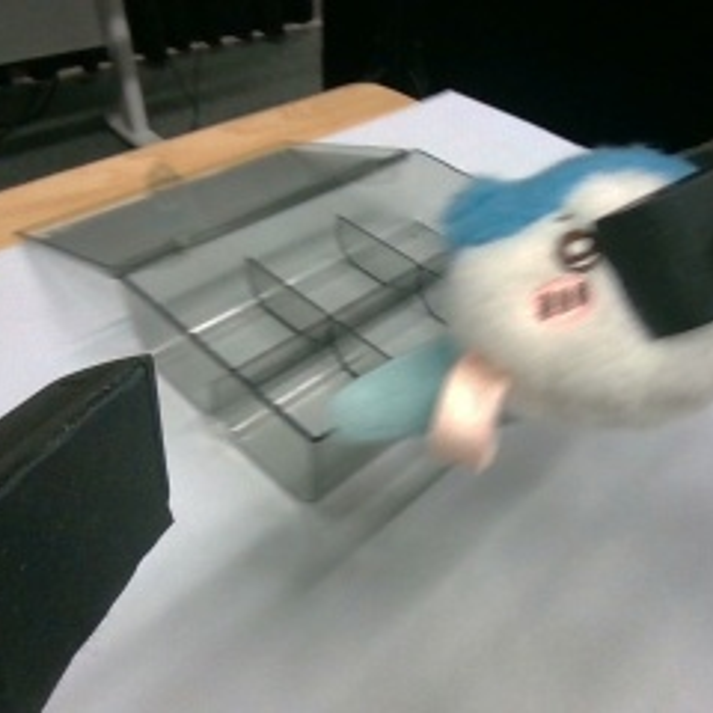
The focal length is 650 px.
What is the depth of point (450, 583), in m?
0.222
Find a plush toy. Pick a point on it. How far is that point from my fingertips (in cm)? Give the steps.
Where the fingertips would meet: pixel (477, 394), depth ≈ 11.2 cm
Plush toy: pixel (548, 352), depth ≈ 11.3 cm
Forward = object depth − fingertip depth = 11.3 − 11.2 = 0.1 cm
Right of the fingertips ≈ 1.2 cm
Down from the fingertips ≈ -0.7 cm
Straight-line distance = √(forward² + right² + down²) = √(0.1² + 1.2² + (-0.7)²) = 1.4 cm
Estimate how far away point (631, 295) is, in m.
0.111
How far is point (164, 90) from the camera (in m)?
1.935
